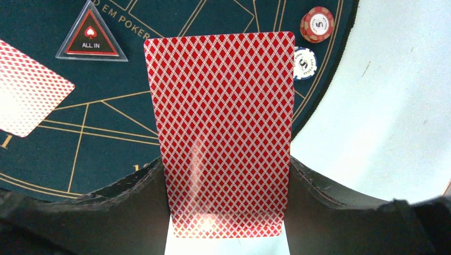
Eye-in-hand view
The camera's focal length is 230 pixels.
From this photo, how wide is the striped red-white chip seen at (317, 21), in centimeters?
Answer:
5 cm
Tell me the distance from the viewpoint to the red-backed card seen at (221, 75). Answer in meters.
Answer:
0.10 m
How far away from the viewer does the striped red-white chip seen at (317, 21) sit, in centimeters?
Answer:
29 cm
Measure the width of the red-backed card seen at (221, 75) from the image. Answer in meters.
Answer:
0.06 m
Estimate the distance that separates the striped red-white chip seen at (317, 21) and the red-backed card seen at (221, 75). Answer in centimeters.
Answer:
25 cm
